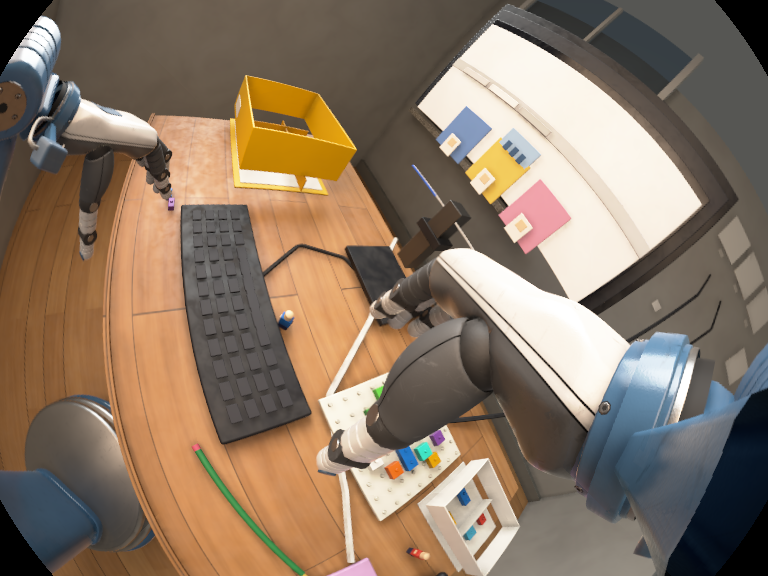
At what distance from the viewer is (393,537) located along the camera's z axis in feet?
1.29

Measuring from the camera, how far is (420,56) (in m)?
1.71

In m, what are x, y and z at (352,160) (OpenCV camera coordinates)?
(-0.343, -1.388, 2.637)

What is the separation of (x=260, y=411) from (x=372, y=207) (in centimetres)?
83.8

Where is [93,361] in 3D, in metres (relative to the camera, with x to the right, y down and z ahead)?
(-1.270, 0.321, 0.612)

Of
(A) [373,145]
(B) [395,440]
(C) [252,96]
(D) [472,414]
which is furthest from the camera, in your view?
(A) [373,145]

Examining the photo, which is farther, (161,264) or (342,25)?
(342,25)

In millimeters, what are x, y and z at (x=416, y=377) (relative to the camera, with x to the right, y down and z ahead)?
(13, 37, 105)

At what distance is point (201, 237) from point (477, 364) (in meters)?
0.62

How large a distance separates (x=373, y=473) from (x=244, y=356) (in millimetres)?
352

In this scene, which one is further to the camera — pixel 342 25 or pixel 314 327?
pixel 342 25

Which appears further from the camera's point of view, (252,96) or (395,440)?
(252,96)

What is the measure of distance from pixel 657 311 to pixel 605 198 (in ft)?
4.64

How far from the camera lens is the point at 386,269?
0.81 m

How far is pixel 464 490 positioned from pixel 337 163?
1029 mm

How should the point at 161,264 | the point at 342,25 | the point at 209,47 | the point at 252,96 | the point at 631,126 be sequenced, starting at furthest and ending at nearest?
the point at 342,25, the point at 209,47, the point at 252,96, the point at 161,264, the point at 631,126

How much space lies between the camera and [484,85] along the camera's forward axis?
45.6 cm

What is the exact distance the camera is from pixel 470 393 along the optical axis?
0.315ft

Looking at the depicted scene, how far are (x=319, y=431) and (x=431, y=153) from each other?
87.53 inches

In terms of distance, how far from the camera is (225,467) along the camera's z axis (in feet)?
1.07

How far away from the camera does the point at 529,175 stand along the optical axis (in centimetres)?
43.9

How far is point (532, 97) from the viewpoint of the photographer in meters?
0.39

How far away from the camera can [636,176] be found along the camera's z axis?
28.2cm
